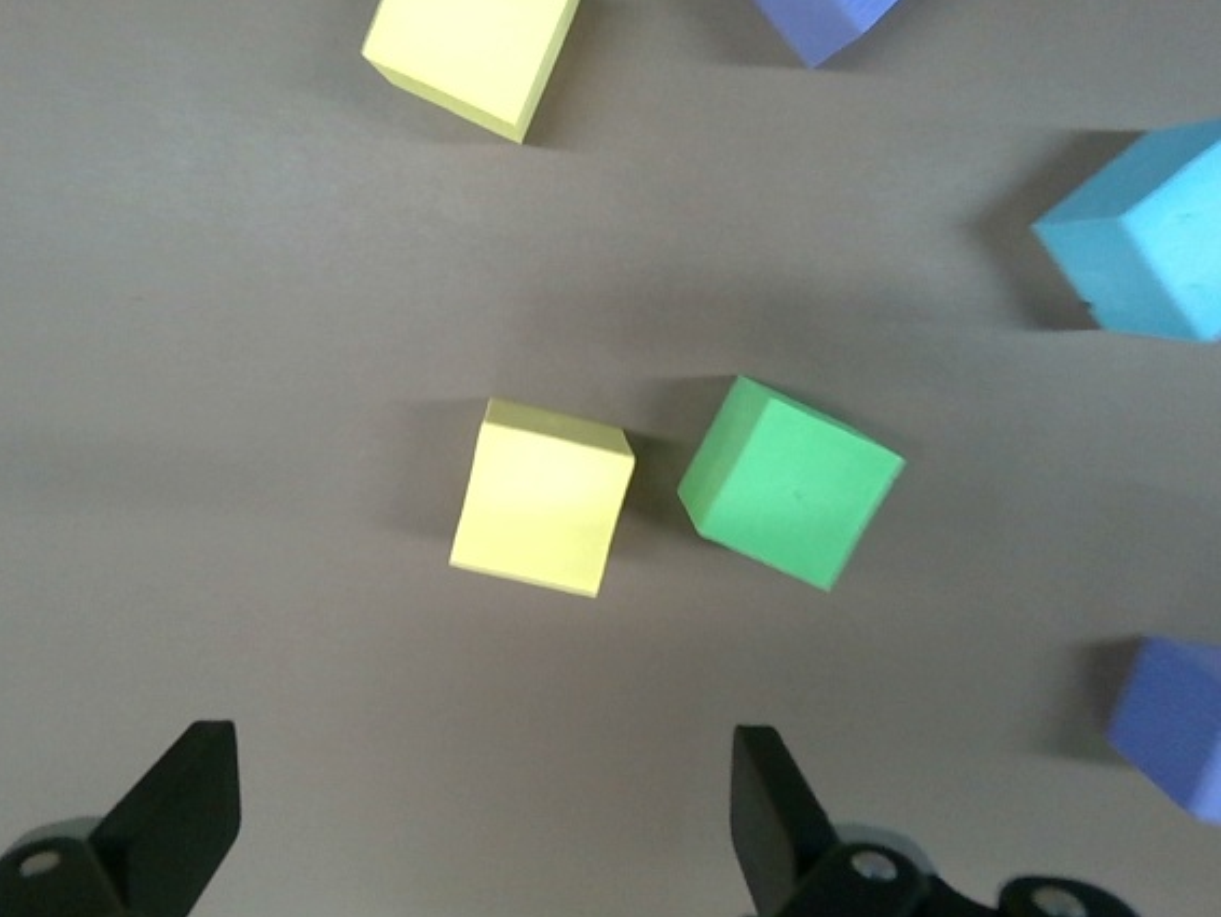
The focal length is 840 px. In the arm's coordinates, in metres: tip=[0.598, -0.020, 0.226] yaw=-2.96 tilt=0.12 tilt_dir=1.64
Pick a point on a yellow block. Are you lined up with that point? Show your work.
Yellow block: pixel (546, 484)
Spot straight below the gripper: (517, 523)
Offset right in the picture ≈ 0.012 m
Offset up in the picture ≈ 0.015 m
Picture right, in the arm's axes = (cos(yaw), sin(yaw)) = (cos(-2.96), sin(-2.96)) = (-0.984, -0.181)
Picture up, in the arm's axes = (-sin(yaw), cos(yaw)) = (0.181, -0.984)
Move = offset right × picture right + offset up × picture up = 0.012 × (-0.984, -0.181) + 0.015 × (0.181, -0.984) = (-0.009, -0.017) m
Target = tip + move = (0.598, -0.020) + (-0.009, -0.017) = (0.589, -0.037) m
Length of the move = √((-0.009)² + (-0.017)²) = 0.019 m
Lined up (within 0.02 m)? 0.019 < 0.02, so yes
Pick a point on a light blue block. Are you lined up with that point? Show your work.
Light blue block: pixel (1131, 236)
Spot straight below the gripper: (517, 523)
Offset right in the picture ≈ 0.232 m
Offset up in the picture ≈ 0.107 m
Picture right, in the arm's axes = (cos(yaw), sin(yaw)) = (cos(-2.96), sin(-2.96)) = (-0.984, -0.181)
Picture up, in the arm's axes = (-sin(yaw), cos(yaw)) = (0.181, -0.984)
Move = offset right × picture right + offset up × picture up = 0.232 × (-0.984, -0.181) + 0.107 × (0.181, -0.984) = (-0.209, -0.147) m
Target = tip + move = (0.598, -0.020) + (-0.209, -0.147) = (0.389, -0.167) m
Length of the move = √((-0.209)² + (-0.147)²) = 0.256 m
Lined up (within 0.02 m)? 0.256 ≥ 0.02, so no
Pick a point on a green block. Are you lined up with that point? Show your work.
Green block: pixel (782, 484)
Spot straight below the gripper: (517, 523)
Offset right in the picture ≈ 0.105 m
Offset up in the picture ≈ 0.013 m
Picture right, in the arm's axes = (cos(yaw), sin(yaw)) = (cos(-2.96), sin(-2.96)) = (-0.984, -0.181)
Picture up, in the arm's axes = (-sin(yaw), cos(yaw)) = (0.181, -0.984)
Move = offset right × picture right + offset up × picture up = 0.105 × (-0.984, -0.181) + 0.013 × (0.181, -0.984) = (-0.101, -0.032) m
Target = tip + move = (0.598, -0.020) + (-0.101, -0.032) = (0.497, -0.052) m
Length of the move = √((-0.101)² + (-0.032)²) = 0.106 m
Lined up (within 0.02 m)? 0.106 ≥ 0.02, so no
